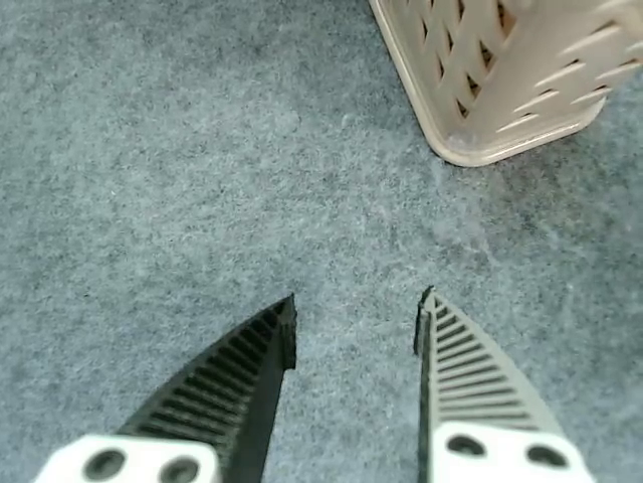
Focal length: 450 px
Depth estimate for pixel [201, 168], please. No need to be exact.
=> 0.19 m
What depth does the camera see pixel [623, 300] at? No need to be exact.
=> 0.16 m
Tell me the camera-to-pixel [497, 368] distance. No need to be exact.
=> 0.09 m
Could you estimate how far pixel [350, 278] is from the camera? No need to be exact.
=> 0.17 m
